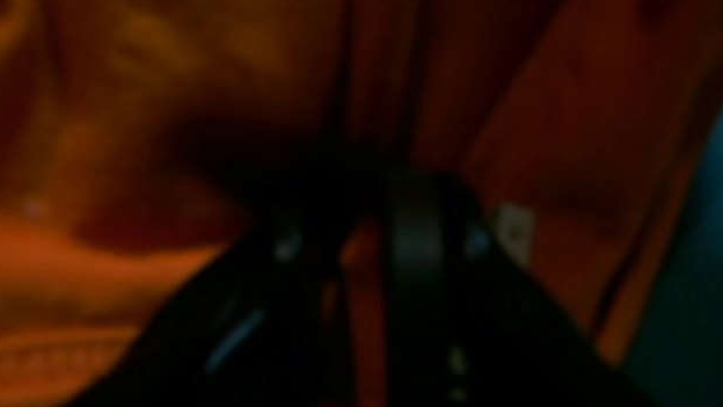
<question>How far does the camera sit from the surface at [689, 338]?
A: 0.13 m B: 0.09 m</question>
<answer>A</answer>
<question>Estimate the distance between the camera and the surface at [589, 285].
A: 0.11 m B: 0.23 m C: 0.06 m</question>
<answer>A</answer>
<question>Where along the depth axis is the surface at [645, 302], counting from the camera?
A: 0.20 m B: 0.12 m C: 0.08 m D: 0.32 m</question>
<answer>B</answer>
